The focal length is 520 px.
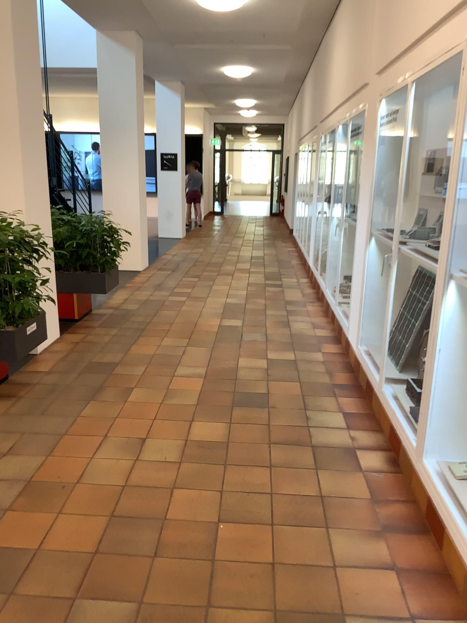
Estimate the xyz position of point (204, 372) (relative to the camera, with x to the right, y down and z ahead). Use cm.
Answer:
(-23, 54, 418)

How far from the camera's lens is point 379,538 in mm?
2340

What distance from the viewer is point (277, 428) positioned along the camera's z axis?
3322 mm

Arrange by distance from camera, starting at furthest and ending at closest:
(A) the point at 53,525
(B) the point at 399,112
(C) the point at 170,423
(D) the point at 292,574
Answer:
(B) the point at 399,112 > (C) the point at 170,423 > (A) the point at 53,525 > (D) the point at 292,574

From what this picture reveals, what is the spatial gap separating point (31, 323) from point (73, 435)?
962 millimetres

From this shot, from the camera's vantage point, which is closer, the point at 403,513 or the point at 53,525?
the point at 53,525

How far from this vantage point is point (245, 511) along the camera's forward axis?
98.3 inches

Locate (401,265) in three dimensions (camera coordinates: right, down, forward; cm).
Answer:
(107, -25, 331)

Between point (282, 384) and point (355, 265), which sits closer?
point (282, 384)

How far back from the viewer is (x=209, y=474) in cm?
279

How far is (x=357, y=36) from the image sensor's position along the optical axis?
14.4 ft

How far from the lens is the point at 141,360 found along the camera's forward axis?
172 inches

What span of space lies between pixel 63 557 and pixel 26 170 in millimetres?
3225

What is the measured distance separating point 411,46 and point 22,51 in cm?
302

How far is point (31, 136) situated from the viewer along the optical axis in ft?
14.2

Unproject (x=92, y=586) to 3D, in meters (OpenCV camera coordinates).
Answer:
(-0.54, 1.09, 2.02)

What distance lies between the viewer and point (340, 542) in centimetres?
230

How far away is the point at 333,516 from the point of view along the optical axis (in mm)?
2480

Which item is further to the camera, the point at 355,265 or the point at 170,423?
the point at 355,265

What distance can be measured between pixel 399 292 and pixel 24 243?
96.8 inches

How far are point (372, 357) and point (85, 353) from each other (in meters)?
2.40

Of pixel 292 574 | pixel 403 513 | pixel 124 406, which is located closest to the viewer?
pixel 292 574

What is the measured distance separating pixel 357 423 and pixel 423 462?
0.78 metres
